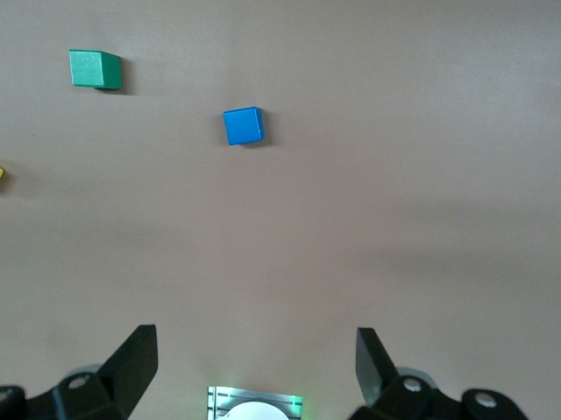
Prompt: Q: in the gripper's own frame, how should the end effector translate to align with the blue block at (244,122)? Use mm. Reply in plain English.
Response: Jog 43 mm left and 150 mm up.

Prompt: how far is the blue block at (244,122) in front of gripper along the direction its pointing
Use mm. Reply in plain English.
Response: 354 mm more.

